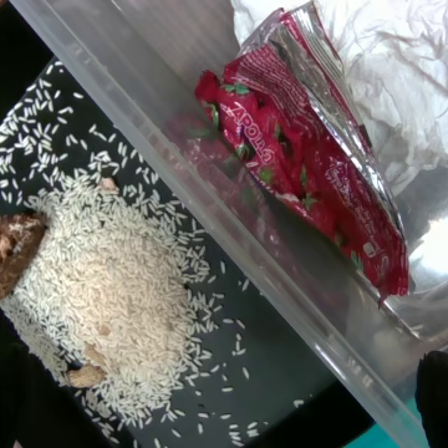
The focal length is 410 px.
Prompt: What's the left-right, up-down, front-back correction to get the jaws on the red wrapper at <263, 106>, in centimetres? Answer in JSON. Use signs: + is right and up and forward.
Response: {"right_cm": 1.7, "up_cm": 4.1, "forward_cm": 11.2}

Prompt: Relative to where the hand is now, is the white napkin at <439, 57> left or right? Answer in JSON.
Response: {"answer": "right"}

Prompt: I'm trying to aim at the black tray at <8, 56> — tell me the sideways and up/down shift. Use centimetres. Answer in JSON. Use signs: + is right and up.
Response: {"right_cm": -12.1, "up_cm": 5.8}

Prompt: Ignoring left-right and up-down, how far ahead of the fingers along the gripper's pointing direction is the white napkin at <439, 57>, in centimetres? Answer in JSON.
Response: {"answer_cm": 10.2}

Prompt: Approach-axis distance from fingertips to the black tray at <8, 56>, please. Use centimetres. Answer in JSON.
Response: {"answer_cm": 17.1}

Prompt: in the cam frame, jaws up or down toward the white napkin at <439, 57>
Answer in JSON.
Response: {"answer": "up"}

